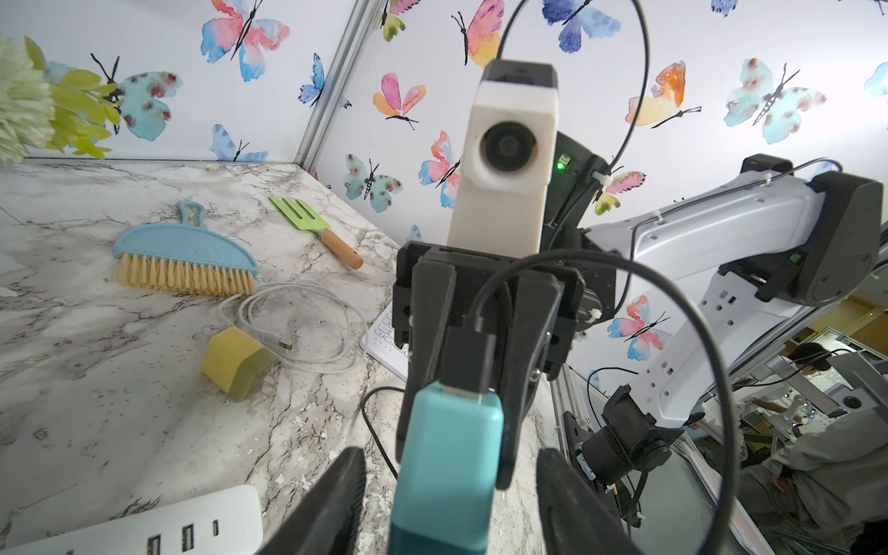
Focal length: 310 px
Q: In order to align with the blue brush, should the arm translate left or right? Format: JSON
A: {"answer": "left"}
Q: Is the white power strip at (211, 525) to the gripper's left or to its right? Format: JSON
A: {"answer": "left"}
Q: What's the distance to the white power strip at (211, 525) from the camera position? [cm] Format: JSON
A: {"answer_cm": 18.5}
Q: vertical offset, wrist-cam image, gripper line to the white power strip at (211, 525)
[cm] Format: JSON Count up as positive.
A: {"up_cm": -11.6}
